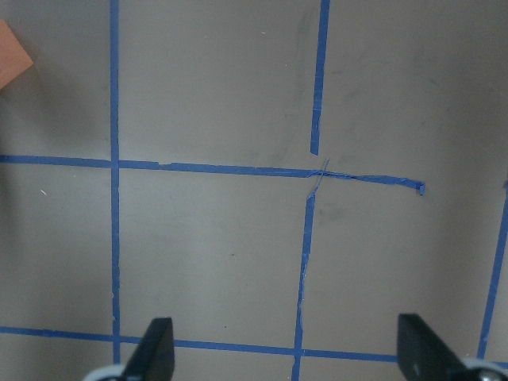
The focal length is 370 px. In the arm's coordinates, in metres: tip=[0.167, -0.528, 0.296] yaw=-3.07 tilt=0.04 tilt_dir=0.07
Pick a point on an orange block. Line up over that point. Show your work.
Orange block: pixel (14, 59)
Where the gripper would land: (276, 213)
Offset right in the image ≈ -0.293 m
Offset up in the image ≈ 0.185 m
Image right, in the arm's axes = (cos(yaw), sin(yaw)) = (cos(-3.07), sin(-3.07)) = (-0.997, -0.072)
Image up, in the arm's axes = (-sin(yaw), cos(yaw)) = (0.072, -0.997)
Move = offset right × image right + offset up × image up = -0.293 × (-0.997, -0.072) + 0.185 × (0.072, -0.997) = (0.305, -0.163) m
New position = tip + move = (0.167, -0.528) + (0.305, -0.163) = (0.472, -0.691) m
Length of the move = √(0.305² + (-0.163)²) = 0.346 m
Lined up before moving (within 0.02 m)? 0.346 ≥ 0.02, so no
